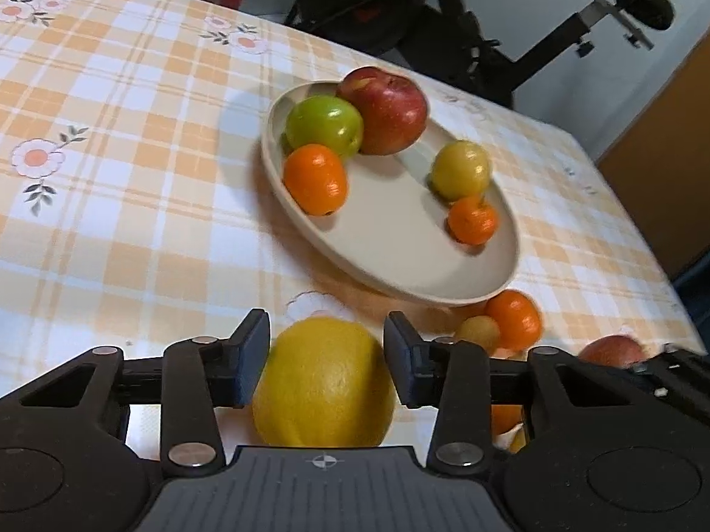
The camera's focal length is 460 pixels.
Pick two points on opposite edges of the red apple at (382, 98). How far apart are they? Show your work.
Physical size: about 6.3 cm
Endpoints: (369, 66), (403, 148)
Apparent size = sqrt((403 - 369)^2 + (148 - 66)^2) = 89 px
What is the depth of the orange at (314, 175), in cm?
25.8
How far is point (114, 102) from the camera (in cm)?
26.2
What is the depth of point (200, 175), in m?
0.255
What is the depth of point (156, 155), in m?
0.250
